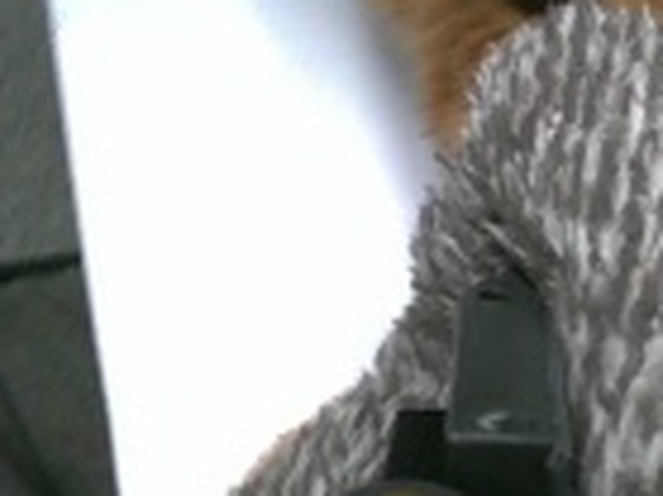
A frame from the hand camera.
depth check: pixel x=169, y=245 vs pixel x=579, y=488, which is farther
pixel x=169, y=245
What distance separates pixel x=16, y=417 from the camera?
about 33.6 cm
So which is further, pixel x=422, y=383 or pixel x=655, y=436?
pixel x=422, y=383
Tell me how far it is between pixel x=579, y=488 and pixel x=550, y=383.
about 0.8 cm
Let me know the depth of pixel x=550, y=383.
about 7.8 cm
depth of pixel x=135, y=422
about 22.7 cm
